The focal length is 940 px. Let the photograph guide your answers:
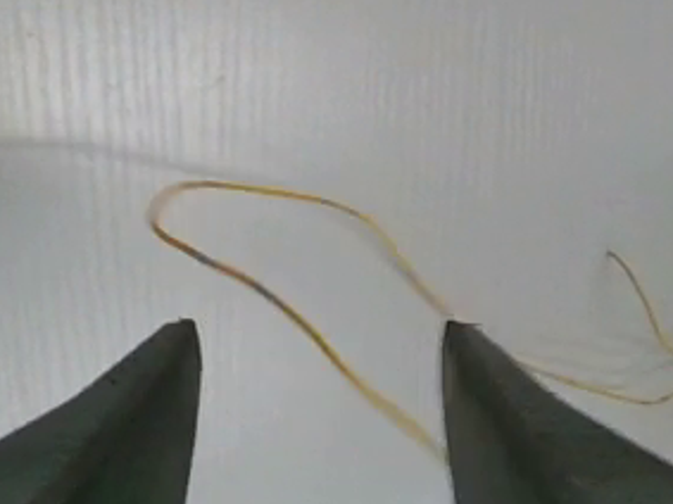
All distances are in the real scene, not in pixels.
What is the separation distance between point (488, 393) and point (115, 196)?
17.1cm

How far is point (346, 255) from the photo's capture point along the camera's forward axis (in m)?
0.298

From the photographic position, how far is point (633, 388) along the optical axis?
38.2 centimetres

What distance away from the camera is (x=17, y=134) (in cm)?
24.1

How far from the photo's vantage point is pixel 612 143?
0.344 meters

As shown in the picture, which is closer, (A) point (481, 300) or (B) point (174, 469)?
(B) point (174, 469)

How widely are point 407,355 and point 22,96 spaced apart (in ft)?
0.504

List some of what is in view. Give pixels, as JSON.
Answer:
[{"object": "strand", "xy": [253, 286]}]

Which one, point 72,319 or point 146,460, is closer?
point 146,460

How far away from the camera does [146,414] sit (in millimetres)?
107

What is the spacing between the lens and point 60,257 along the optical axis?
253 millimetres

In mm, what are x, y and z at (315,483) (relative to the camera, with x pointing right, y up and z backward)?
(-10, -79, -313)

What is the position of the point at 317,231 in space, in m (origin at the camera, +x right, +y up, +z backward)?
(-0.009, 0.006, -0.291)

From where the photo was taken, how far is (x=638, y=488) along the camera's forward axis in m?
0.080

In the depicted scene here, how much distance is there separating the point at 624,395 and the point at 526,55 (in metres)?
0.151

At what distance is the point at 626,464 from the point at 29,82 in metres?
0.198

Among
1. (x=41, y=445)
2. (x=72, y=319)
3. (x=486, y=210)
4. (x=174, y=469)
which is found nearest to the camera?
(x=41, y=445)

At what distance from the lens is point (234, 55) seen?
0.265 meters
